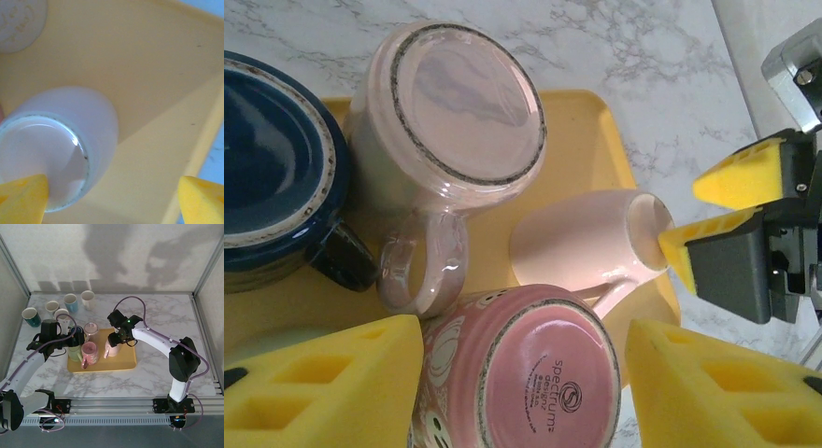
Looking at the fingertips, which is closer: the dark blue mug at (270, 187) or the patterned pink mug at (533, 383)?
The patterned pink mug.
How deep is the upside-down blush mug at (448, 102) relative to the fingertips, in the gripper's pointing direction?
Roughly 8.3cm.
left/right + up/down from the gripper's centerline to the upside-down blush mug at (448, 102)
Left 3.2cm / up 4.2cm.
